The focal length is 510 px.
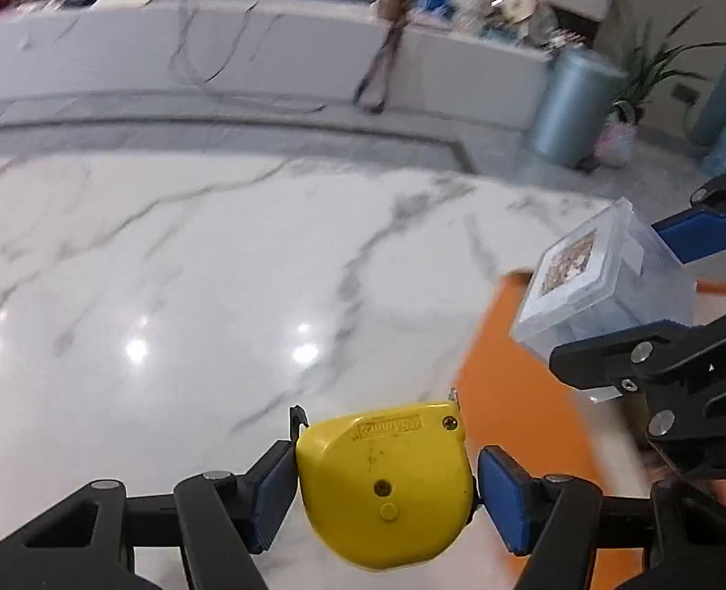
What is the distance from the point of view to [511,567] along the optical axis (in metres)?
0.278

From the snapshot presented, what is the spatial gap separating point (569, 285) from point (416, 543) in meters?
0.091

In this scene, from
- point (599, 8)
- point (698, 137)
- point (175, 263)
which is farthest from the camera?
point (698, 137)

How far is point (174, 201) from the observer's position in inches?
18.90

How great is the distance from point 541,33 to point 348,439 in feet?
6.543

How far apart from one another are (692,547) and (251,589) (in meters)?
0.067

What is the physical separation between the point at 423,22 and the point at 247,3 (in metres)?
0.601

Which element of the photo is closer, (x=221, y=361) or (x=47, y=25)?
(x=221, y=361)

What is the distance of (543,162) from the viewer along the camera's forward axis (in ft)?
5.525

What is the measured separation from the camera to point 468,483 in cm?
14.0

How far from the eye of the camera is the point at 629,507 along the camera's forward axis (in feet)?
0.285

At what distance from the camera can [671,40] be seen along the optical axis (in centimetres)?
165.9

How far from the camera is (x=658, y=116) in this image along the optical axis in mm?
2115

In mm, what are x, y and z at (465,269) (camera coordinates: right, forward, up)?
(97, 482, 24)

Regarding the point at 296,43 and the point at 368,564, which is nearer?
the point at 368,564

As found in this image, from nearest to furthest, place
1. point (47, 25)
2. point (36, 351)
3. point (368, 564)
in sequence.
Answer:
point (368, 564) < point (36, 351) < point (47, 25)

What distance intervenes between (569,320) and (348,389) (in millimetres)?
228

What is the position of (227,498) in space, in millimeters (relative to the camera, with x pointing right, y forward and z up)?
(-30, 103, -44)

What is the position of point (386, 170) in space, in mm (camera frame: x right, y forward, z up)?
(27, 590, 146)

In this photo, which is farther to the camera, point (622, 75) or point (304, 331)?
point (622, 75)

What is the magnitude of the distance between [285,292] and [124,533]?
34.3 centimetres

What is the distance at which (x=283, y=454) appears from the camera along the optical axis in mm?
136

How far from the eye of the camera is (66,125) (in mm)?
1351
